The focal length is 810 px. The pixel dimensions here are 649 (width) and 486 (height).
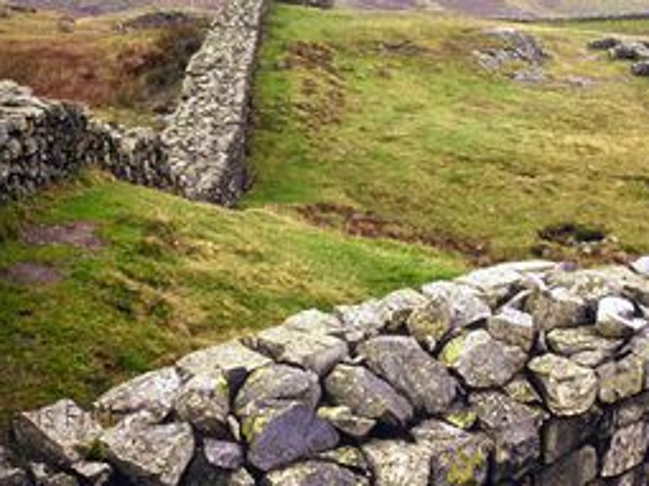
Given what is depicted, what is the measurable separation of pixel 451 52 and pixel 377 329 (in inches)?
1268

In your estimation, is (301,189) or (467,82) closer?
(301,189)

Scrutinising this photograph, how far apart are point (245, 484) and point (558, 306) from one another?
3.64 metres

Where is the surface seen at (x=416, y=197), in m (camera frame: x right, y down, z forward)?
(2.58, -1.29, 22.15)

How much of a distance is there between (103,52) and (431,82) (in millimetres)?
13666

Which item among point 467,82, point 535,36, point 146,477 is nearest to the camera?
point 146,477

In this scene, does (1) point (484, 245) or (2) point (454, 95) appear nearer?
(1) point (484, 245)

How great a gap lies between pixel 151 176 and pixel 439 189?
821cm

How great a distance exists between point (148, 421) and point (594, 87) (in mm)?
33661

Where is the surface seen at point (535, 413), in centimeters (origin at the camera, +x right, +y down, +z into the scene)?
(188, 148, 719)

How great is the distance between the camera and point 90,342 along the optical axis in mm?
9491

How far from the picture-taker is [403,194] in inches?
879

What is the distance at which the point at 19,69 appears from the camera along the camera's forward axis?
31.6m

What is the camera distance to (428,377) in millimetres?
7178

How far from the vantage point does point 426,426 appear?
6973mm

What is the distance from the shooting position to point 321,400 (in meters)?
6.90

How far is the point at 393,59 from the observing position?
35331mm

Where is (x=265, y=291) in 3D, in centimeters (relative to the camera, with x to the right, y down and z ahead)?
(-80, 67, 1246)

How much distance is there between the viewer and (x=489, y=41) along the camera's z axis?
39592mm

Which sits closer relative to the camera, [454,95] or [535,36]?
[454,95]

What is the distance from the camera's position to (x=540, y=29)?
158 ft

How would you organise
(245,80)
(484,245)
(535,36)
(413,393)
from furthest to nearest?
1. (535,36)
2. (245,80)
3. (484,245)
4. (413,393)

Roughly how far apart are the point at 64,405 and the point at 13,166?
7.02m
